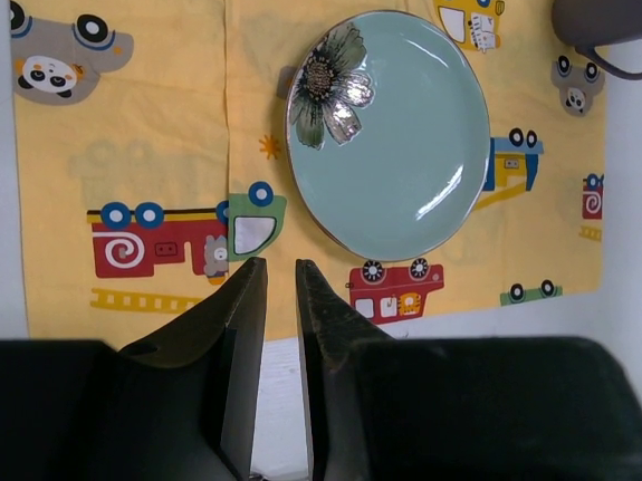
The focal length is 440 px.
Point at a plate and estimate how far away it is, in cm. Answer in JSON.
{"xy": [387, 135], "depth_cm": 36.2}
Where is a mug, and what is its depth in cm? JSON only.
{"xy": [601, 9], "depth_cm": 39.5}
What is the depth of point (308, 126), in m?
0.329
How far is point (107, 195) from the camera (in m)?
0.286
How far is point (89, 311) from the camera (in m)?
0.285
